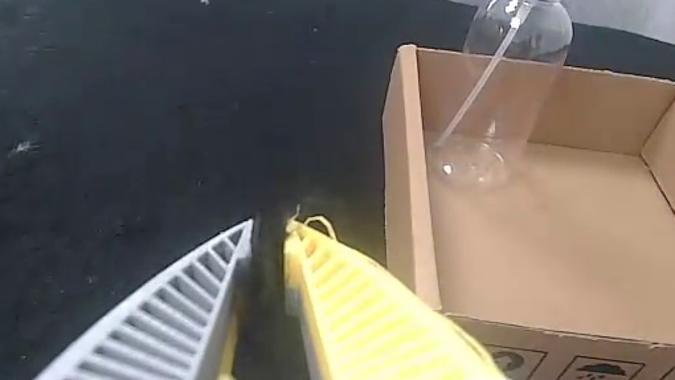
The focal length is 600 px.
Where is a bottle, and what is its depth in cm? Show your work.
Position in the image: (526, 24)
Edge pixels: (477, 15), (568, 46)
Span in pixels = sqrt((568 - 477)^2 + (46 - 15)^2) = 96 px
Actual span: about 4.1 cm
Distance from the camera = focal length * actual span / span in pixels = 600 * 4.1 / 96 = 25.6 cm
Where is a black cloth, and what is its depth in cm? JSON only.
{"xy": [107, 117], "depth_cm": 32.4}
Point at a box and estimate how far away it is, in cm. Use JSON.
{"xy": [602, 272], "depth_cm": 27.3}
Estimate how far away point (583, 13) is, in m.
0.554
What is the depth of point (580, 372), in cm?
20.3
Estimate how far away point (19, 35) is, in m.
0.370
